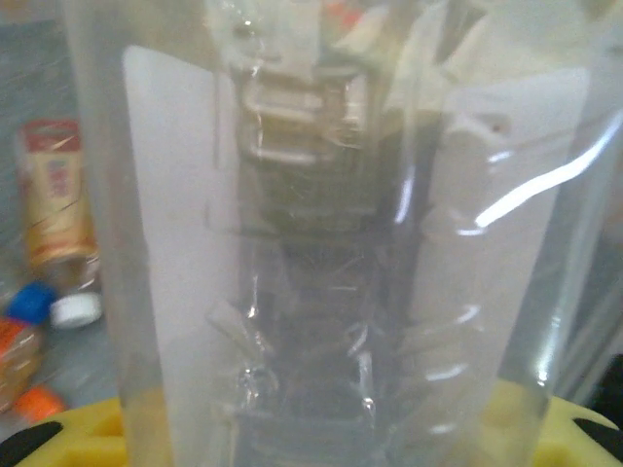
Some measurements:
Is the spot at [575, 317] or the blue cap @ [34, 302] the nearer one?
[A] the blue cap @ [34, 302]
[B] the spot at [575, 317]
A

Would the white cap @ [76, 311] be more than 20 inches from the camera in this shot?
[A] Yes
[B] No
B

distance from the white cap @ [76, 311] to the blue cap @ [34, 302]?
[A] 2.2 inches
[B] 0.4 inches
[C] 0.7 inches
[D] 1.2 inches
D

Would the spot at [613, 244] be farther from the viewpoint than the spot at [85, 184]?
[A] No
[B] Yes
B

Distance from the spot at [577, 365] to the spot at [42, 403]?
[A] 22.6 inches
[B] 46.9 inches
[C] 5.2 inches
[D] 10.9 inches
A

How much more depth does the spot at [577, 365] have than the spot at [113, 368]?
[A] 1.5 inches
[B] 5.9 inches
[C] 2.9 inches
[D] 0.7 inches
B

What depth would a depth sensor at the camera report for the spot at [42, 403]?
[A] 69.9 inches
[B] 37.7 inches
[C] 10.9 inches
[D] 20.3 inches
C

